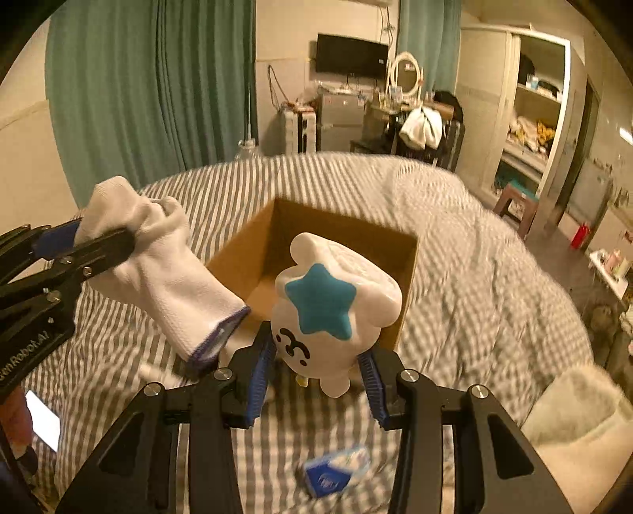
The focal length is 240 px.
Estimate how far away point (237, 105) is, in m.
1.937
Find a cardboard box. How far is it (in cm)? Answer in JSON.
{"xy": [249, 263], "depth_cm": 33.6}
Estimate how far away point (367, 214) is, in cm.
51.6
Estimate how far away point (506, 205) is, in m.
1.535
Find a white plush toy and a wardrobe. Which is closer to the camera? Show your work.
White plush toy: at (332, 307), depth ≈ 8.3 cm
Wardrobe: at (484, 97), depth ≈ 168.0 cm
Compare the depths: 8.3 < 168.0
Closer: white plush toy
